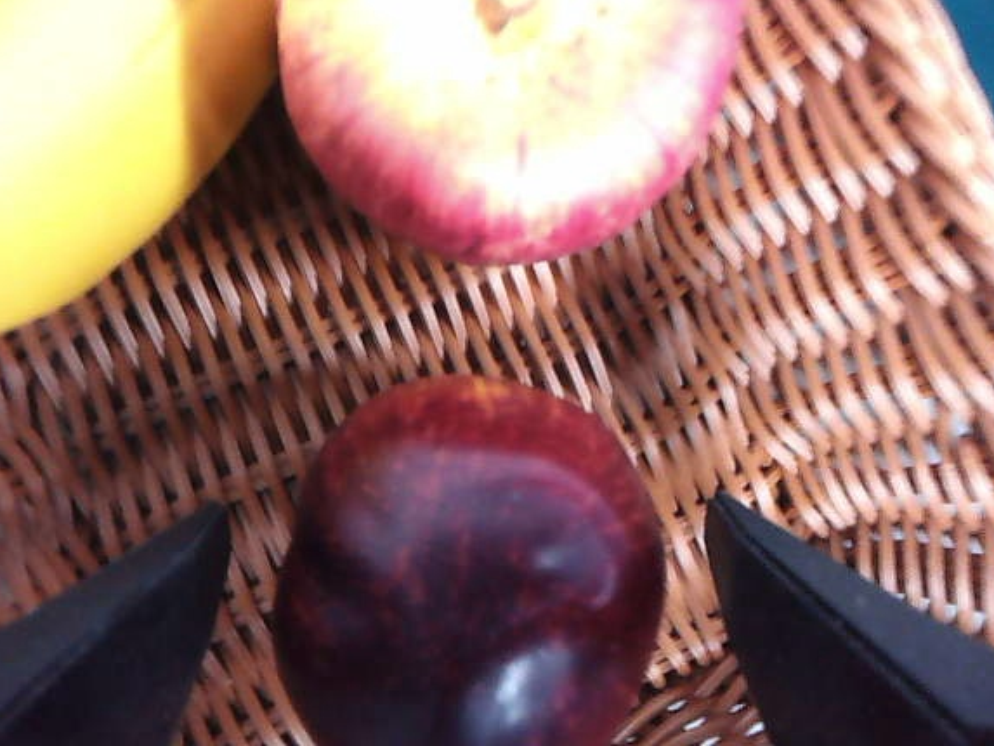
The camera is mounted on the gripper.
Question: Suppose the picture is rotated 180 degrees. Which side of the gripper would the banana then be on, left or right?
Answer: right

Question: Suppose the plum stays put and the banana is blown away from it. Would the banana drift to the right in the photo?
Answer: no

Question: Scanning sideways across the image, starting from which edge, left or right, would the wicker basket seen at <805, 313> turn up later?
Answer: left

